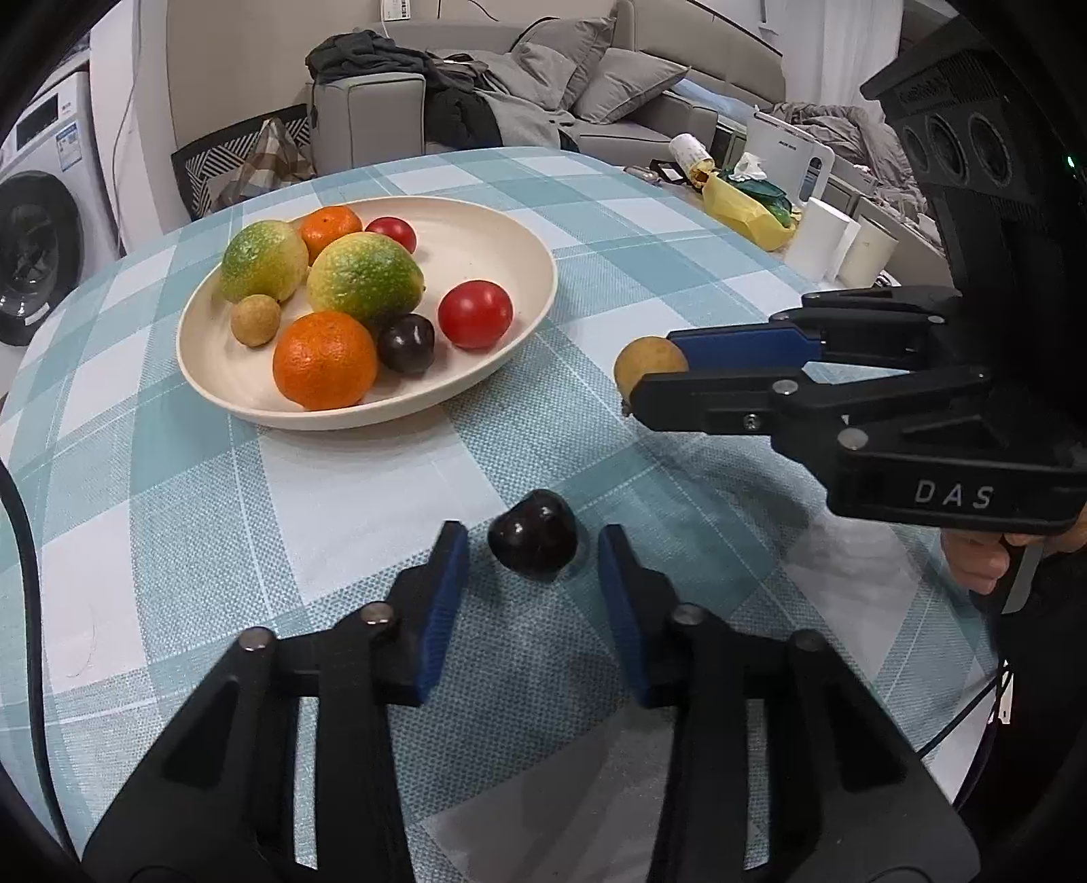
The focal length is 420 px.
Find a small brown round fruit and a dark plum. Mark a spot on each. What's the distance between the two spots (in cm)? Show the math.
Small brown round fruit: at (647, 364), depth ≈ 13.3 cm
Dark plum: at (534, 544), depth ≈ 11.3 cm
Gap in the image plane ≈ 6.5 cm
Depth gap = 13.3 - 11.3 = 2.0 cm
Total distance = √(gap in the image plane² + depth gap²) = √(6.5² + 2.0²) = 6.8 cm
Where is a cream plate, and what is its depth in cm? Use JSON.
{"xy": [517, 238], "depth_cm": 22.4}
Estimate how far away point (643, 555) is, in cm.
13.5
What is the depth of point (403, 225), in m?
0.214
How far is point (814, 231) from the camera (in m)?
0.470
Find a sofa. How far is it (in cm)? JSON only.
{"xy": [621, 134], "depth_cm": 109.4}
